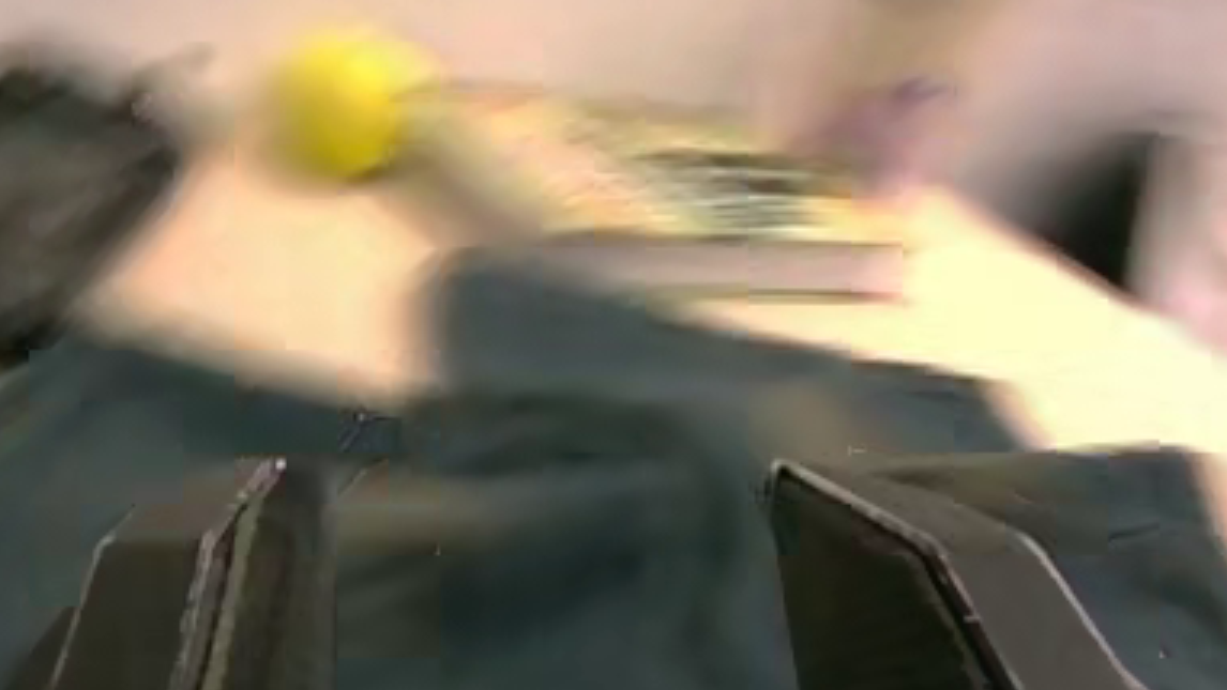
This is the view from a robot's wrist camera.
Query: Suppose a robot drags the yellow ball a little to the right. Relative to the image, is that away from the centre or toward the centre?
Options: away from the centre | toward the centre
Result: toward the centre
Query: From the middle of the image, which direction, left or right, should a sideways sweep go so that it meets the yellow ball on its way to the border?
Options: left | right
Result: left
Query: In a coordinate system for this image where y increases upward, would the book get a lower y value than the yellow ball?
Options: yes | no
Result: yes
